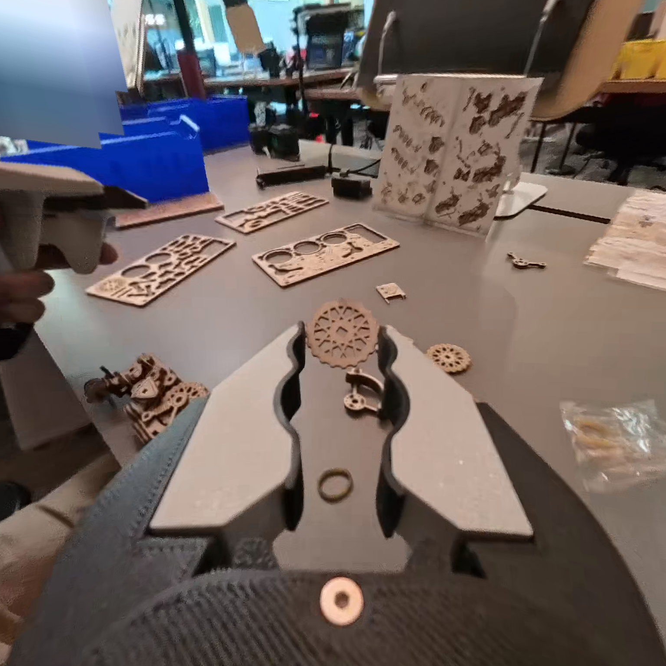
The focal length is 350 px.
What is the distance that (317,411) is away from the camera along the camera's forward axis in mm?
245

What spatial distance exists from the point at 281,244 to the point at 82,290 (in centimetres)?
23.8

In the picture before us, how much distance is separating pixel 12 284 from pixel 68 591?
0.901 ft

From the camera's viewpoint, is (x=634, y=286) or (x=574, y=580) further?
(x=634, y=286)

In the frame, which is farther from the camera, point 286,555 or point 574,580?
point 286,555

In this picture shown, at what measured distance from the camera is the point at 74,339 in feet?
1.117

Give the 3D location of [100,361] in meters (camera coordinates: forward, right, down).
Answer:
(0.310, -0.202, 0.026)

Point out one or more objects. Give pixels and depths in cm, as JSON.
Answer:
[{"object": "gear wheel", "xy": [342, 332], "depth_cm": 15.5}]

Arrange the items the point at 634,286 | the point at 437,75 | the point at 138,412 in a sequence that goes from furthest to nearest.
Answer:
the point at 437,75, the point at 634,286, the point at 138,412

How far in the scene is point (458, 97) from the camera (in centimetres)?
43.9

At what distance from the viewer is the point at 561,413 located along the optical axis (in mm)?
226

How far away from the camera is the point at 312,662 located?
4.1 cm

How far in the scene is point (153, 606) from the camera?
4.7cm

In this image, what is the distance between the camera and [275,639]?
0.043m

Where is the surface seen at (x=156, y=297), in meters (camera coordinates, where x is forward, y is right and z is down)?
(0.389, -0.190, -0.036)

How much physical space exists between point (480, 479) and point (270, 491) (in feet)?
0.140

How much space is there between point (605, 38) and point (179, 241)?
528mm

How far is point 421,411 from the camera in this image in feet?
0.288
